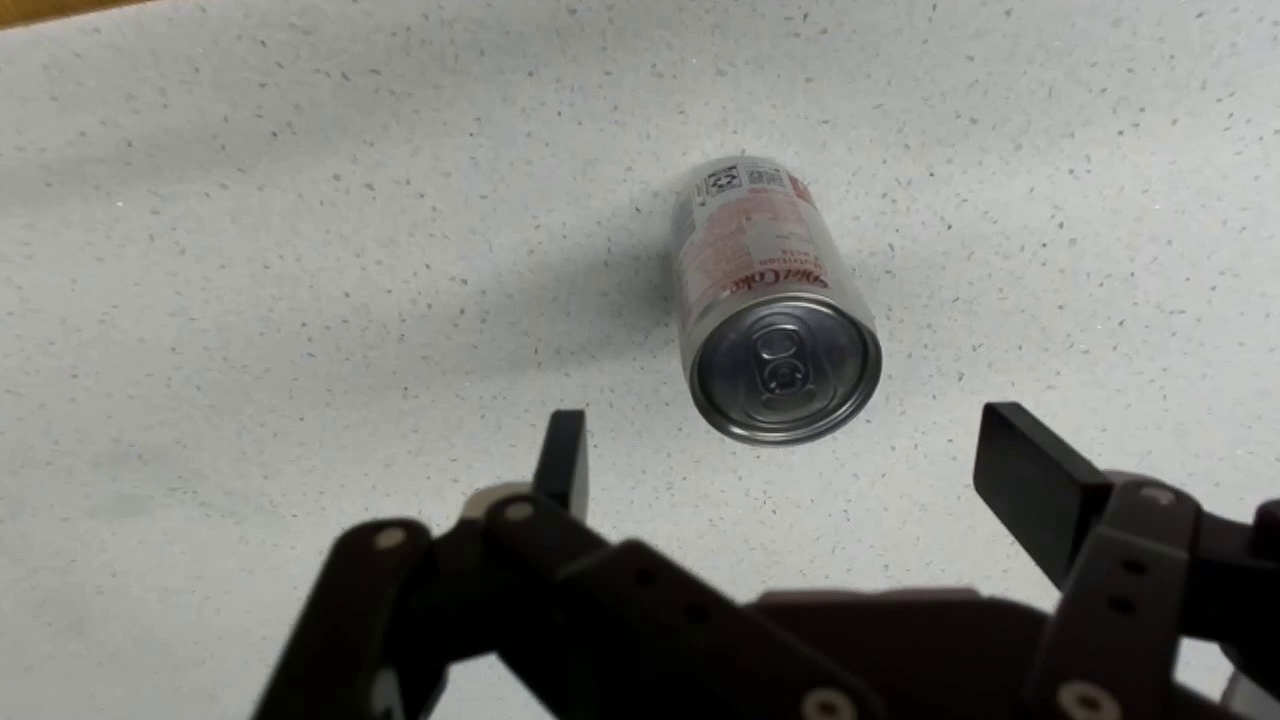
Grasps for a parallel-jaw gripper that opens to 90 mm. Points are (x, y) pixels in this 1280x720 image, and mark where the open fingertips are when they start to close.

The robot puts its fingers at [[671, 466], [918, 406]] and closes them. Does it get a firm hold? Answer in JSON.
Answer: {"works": false, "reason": "misses"}

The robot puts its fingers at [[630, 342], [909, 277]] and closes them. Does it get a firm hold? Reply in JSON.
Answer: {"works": true}

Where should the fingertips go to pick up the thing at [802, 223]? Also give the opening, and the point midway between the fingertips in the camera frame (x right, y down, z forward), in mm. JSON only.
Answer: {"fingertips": [[651, 350], [889, 280]], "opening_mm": 77, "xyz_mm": [38, -11, 231]}

